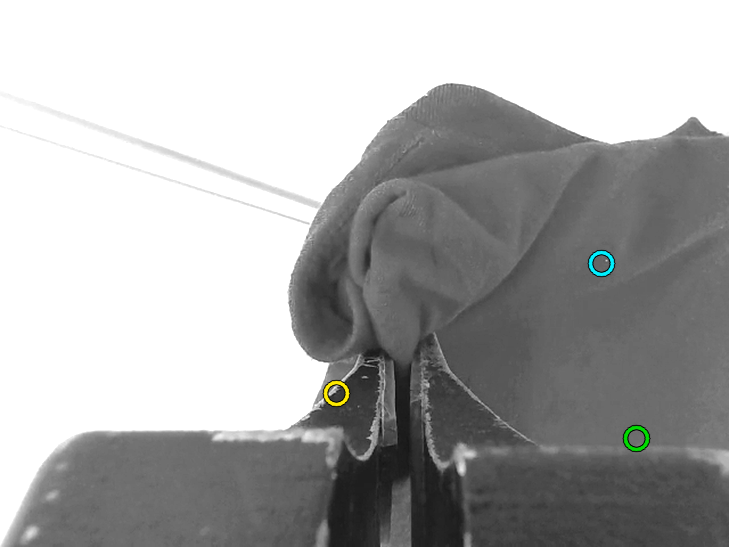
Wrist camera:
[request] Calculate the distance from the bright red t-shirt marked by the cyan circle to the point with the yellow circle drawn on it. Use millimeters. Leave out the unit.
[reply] 116
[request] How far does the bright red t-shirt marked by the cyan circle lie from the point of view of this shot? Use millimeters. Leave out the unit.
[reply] 165
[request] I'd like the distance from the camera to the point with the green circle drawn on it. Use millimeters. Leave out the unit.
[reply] 173
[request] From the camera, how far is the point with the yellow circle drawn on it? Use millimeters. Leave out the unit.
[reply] 93
